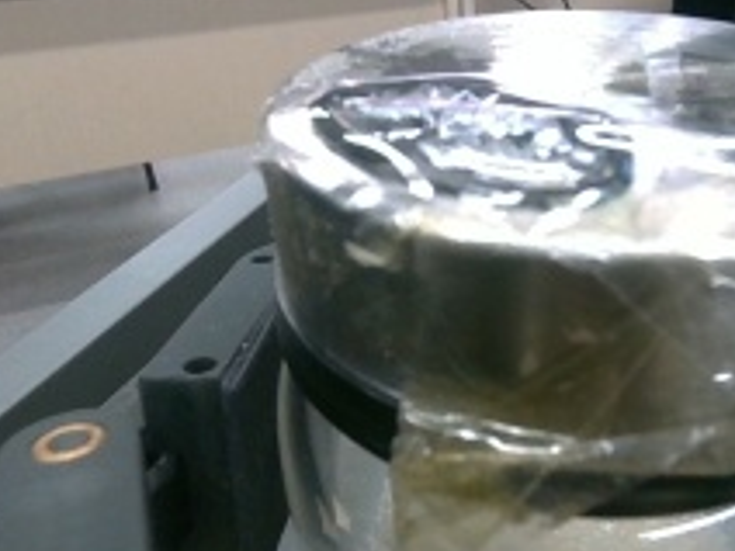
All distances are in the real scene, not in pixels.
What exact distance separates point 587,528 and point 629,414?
1.1 centimetres

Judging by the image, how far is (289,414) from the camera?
3.14 inches

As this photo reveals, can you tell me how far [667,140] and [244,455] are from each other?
50mm

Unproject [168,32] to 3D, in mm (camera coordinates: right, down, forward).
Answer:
(-364, -453, 1449)

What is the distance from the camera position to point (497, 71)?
0.08m

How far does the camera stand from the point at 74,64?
4.705 ft

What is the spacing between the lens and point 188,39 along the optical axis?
1465 mm

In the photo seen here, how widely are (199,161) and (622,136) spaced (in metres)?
2.18

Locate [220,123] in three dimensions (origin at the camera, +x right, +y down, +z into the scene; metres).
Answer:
(-0.288, -0.308, 1.562)

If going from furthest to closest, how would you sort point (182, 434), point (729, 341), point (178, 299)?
1. point (178, 299)
2. point (182, 434)
3. point (729, 341)

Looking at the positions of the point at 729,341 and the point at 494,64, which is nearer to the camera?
the point at 729,341

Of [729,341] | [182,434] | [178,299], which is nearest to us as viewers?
[729,341]

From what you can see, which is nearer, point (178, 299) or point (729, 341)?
point (729, 341)

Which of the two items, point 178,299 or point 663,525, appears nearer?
point 663,525

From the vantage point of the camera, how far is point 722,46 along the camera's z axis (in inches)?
3.21

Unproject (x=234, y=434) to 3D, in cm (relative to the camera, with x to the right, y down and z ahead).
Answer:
(-1.2, 1.5, 7.6)

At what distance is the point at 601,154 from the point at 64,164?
158.8 cm

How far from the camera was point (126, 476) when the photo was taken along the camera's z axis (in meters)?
0.07

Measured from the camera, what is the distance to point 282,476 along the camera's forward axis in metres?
0.09

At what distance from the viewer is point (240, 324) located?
0.275 feet

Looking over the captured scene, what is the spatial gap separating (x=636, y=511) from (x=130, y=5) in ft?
4.96

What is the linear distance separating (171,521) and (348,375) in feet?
0.08

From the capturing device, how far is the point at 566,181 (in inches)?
2.29
